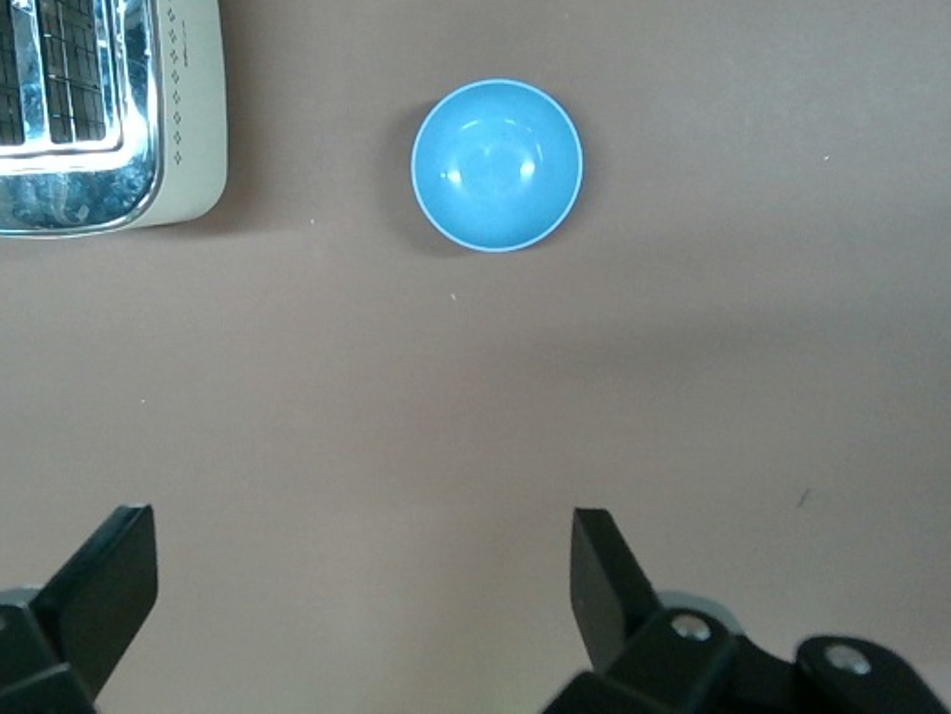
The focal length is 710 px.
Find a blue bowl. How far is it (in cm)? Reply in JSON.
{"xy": [497, 167], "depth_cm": 58.3}
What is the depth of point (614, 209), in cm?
60.7
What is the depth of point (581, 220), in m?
0.609
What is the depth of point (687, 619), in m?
0.106
